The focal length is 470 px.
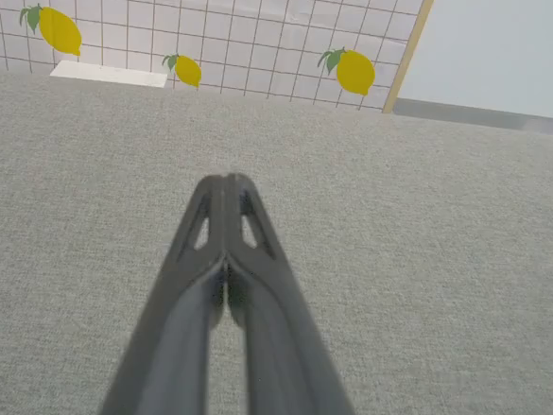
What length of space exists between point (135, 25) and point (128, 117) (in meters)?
0.568

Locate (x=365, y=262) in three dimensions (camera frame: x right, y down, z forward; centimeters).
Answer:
(4.9, 3.0, 27.7)

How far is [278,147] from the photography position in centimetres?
35.3

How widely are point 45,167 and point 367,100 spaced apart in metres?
0.789

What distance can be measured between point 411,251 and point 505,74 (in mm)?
1037

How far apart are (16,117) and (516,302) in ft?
1.145

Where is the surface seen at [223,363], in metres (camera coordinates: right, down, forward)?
(-0.024, 0.067, 0.207)

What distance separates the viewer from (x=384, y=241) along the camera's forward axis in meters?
0.294

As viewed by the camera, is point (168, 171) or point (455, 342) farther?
point (168, 171)

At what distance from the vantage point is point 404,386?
225 mm

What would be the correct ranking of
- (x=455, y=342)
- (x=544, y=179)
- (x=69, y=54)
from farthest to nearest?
(x=69, y=54)
(x=544, y=179)
(x=455, y=342)

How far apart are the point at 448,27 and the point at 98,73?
0.777 meters

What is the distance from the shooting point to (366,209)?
31.5 centimetres

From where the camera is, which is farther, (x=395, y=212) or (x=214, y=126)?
(x=214, y=126)

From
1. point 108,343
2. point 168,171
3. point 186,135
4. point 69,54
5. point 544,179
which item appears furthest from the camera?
point 69,54

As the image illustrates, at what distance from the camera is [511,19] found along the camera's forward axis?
3.478ft

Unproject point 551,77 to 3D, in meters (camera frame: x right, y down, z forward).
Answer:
(0.656, -0.317, 1.170)

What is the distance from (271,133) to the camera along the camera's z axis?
371 mm

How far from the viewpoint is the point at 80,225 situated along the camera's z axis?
248 millimetres

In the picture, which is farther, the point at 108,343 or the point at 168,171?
the point at 168,171

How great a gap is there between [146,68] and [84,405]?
0.808m

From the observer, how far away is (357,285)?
0.262 m

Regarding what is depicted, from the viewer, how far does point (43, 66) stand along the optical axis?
0.855 metres
